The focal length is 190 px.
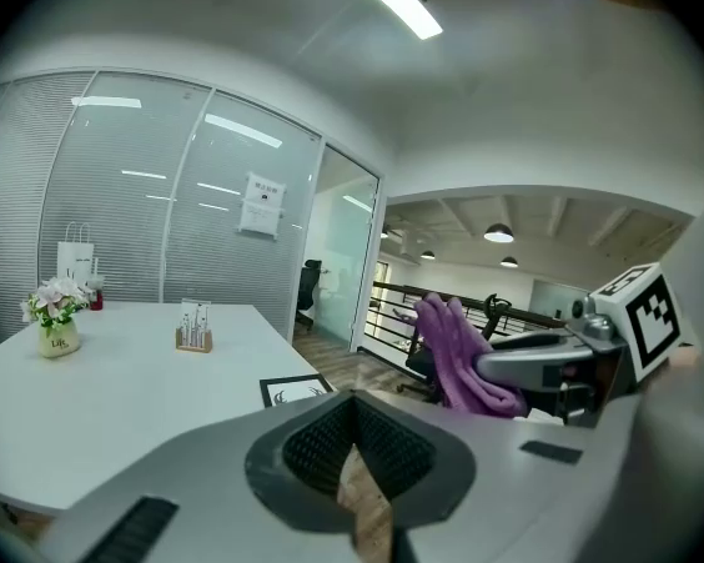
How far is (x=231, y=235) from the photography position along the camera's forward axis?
4.375 feet

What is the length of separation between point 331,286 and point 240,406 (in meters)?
2.520

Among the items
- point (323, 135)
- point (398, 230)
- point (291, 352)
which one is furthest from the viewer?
point (398, 230)

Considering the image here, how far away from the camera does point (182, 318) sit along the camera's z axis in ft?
1.384

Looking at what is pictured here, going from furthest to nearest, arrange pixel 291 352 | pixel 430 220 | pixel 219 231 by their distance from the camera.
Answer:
pixel 430 220 > pixel 219 231 > pixel 291 352

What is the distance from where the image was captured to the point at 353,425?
0.090 metres

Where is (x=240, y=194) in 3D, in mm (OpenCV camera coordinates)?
(-887, -713, 1322)

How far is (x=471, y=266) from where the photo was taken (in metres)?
4.039

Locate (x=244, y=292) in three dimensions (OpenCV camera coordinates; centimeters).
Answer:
(-90.9, 8.5, 145.9)

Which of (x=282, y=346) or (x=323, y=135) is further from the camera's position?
(x=323, y=135)

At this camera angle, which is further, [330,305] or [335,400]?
[330,305]

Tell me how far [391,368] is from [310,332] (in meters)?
1.456

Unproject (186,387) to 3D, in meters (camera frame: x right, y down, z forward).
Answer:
(-0.339, 0.211, 0.274)

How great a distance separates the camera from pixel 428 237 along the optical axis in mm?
4802

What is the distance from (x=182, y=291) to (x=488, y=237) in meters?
3.960

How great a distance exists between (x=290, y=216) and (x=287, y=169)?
0.438 m

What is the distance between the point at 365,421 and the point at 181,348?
0.590 m

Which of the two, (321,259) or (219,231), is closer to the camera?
(219,231)

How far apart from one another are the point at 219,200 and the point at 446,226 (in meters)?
4.556

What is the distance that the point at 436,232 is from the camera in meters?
4.526

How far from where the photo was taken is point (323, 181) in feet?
8.049

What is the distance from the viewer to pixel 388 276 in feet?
16.282

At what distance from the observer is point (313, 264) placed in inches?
120.88
